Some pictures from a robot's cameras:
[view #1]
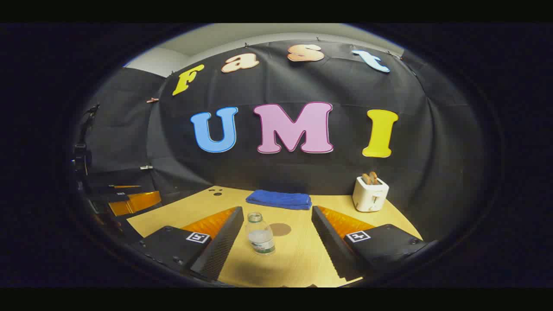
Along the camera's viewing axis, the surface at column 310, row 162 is 644 millimeters out.
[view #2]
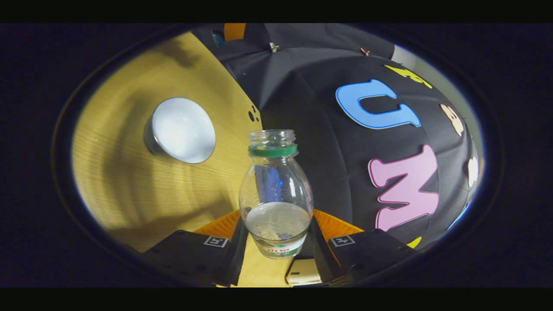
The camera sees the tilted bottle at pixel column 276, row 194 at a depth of 93 millimeters.
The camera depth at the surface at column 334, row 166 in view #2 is 419 millimeters.
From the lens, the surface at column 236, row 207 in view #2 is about 217 millimeters away.
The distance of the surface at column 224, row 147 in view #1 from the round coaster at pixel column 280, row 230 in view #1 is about 554 millimeters.
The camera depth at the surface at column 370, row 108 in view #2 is 358 millimeters.
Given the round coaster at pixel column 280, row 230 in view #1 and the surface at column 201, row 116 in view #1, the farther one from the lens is the surface at column 201, row 116 in view #1.
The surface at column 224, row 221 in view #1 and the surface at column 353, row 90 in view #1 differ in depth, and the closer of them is the surface at column 224, row 221 in view #1.
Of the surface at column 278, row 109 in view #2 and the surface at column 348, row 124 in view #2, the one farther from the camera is the surface at column 278, row 109 in view #2.
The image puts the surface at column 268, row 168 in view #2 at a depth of 94 millimeters.
